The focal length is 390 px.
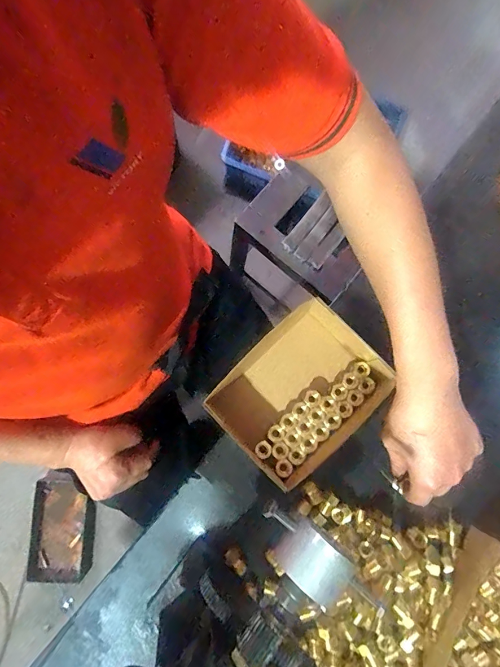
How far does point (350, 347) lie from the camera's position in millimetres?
421

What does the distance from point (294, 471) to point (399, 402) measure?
0.128 m

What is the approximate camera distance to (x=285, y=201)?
70.0cm

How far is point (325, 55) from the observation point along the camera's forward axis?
0.824ft

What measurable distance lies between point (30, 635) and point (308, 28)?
1.206m

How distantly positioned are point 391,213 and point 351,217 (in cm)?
3.3

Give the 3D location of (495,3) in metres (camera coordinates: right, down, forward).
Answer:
(0.823, -1.107, 1.314)

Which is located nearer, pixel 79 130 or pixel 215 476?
pixel 79 130

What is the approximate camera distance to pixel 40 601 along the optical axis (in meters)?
0.905

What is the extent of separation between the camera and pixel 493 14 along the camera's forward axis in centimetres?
132.5

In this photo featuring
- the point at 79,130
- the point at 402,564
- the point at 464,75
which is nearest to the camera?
the point at 79,130

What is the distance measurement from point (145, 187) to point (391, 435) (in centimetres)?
28.9

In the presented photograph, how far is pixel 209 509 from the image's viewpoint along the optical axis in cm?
40.6

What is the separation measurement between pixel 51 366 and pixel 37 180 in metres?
0.162

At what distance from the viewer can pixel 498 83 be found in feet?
4.540

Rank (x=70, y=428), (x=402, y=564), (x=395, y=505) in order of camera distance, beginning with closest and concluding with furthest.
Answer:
(x=402, y=564) < (x=395, y=505) < (x=70, y=428)

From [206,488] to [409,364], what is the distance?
9.43 inches

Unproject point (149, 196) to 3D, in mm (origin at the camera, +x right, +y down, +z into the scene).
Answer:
(-73, -100, 286)

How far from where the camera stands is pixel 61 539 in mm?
927

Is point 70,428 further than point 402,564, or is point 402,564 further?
point 70,428

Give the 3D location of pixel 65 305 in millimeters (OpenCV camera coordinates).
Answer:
(-125, -19, 265)

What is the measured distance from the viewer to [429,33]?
1.492m

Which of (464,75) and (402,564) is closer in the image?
(402,564)
